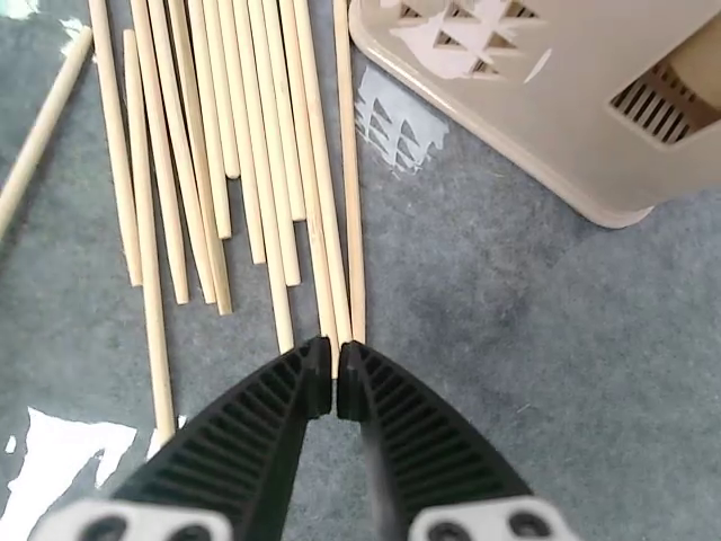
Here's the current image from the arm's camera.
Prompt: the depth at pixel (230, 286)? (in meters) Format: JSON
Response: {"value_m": 0.191}

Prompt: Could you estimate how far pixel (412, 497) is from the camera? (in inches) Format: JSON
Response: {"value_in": 3.2}

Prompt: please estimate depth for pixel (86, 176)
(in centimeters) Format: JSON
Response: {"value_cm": 19.0}

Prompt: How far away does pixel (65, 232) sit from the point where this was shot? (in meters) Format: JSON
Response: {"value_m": 0.187}

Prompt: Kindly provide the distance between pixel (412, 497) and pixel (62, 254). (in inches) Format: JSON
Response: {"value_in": 6.5}

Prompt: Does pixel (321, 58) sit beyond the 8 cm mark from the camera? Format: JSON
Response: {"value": true}

